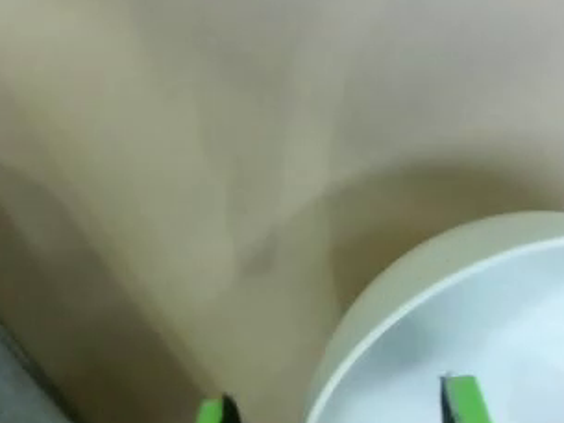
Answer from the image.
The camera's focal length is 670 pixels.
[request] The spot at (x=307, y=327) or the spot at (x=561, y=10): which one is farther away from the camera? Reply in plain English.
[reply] Of the spot at (x=307, y=327) and the spot at (x=561, y=10), the one sitting further away is the spot at (x=307, y=327).
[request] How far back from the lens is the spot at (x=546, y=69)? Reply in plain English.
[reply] The estimated depth of the spot at (x=546, y=69) from the camera is 15.4 cm.
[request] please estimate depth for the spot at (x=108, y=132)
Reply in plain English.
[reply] Relative to the camera, the spot at (x=108, y=132) sits at a depth of 15.5 cm.
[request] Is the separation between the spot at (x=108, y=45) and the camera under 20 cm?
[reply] Yes
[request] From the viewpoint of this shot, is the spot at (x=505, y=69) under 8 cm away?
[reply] No
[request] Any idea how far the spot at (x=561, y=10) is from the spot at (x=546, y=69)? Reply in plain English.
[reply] The estimated distance from the spot at (x=546, y=69) to the spot at (x=561, y=10) is 1.5 cm.
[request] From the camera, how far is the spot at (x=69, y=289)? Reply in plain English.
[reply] The camera is separated from the spot at (x=69, y=289) by 17.1 cm.
